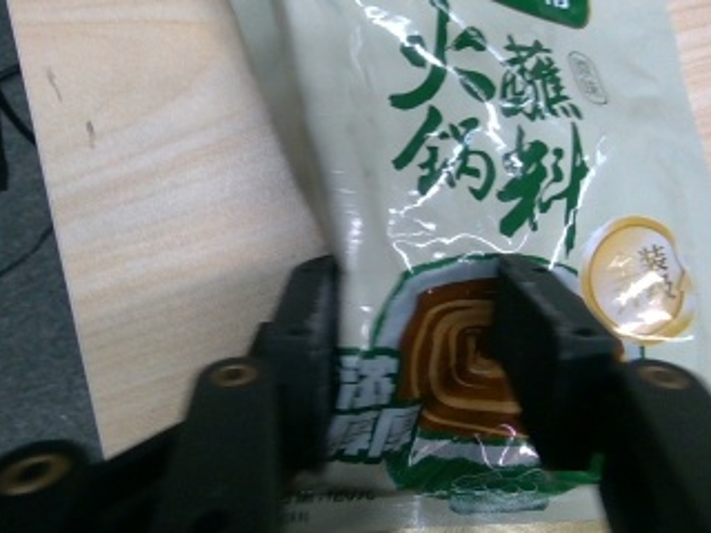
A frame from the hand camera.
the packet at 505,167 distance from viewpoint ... 94 millimeters.
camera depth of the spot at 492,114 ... 96 millimeters.
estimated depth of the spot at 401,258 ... 90 millimeters.
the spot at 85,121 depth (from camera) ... 121 millimeters.
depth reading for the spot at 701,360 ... 98 millimeters.
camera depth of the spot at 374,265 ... 89 millimeters.
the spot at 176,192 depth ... 118 millimeters.
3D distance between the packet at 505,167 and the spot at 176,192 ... 77 millimeters.
